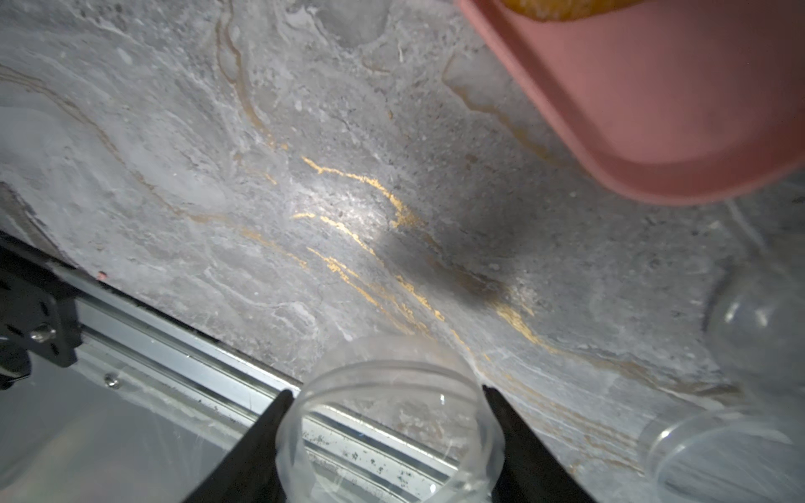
* **distance camera to the pink tray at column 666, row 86:** 8.1cm
* **finger alignment to the pink tray:** right: 7.9cm and up: 9.0cm
